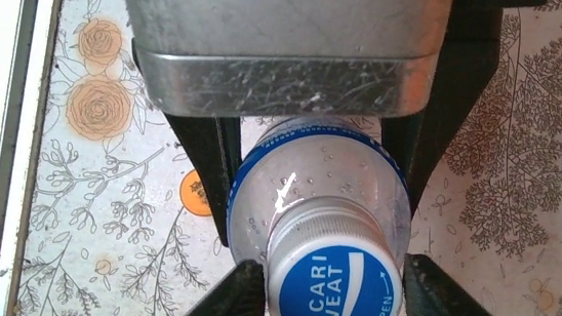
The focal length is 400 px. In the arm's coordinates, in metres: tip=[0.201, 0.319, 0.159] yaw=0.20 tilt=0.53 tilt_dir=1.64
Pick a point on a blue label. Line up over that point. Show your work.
Blue label: pixel (336, 299)
Spot straight below the gripper: (333, 274)
Offset right in the picture ≈ 0.000 m
Offset up in the picture ≈ -0.003 m
Picture right, in the arm's axes = (cos(yaw), sin(yaw)) = (cos(0.20), sin(0.20)) = (0.980, 0.199)
Picture up, in the arm's axes = (-sin(yaw), cos(yaw)) = (-0.199, 0.980)
Move = offset right × picture right + offset up × picture up = 0.000 × (0.980, 0.199) + (-0.003) × (-0.199, 0.980) = (0.001, -0.003) m
Goal = tip + move = (0.201, 0.319) + (0.001, -0.003) = (0.202, 0.316) m
Length of the move = √(0.001² + (-0.003)²) = 0.003 m
Lined up to begin with (within 0.02 m)? 0.003 < 0.02, so yes
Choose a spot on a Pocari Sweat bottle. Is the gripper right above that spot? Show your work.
Pocari Sweat bottle: pixel (320, 209)
Spot straight below the gripper: (333, 274)
Offset right in the picture ≈ -0.003 m
Offset up in the picture ≈ 0.016 m
Picture right, in the arm's axes = (cos(yaw), sin(yaw)) = (cos(0.20), sin(0.20)) = (0.980, 0.199)
Picture up, in the arm's axes = (-sin(yaw), cos(yaw)) = (-0.199, 0.980)
Move = offset right × picture right + offset up × picture up = -0.003 × (0.980, 0.199) + 0.016 × (-0.199, 0.980) = (-0.006, 0.015) m
Goal = tip + move = (0.201, 0.319) + (-0.006, 0.015) = (0.195, 0.334) m
Length of the move = √((-0.006)² + 0.015²) = 0.016 m
Lined up (within 0.02 m)? 0.016 < 0.02, so yes
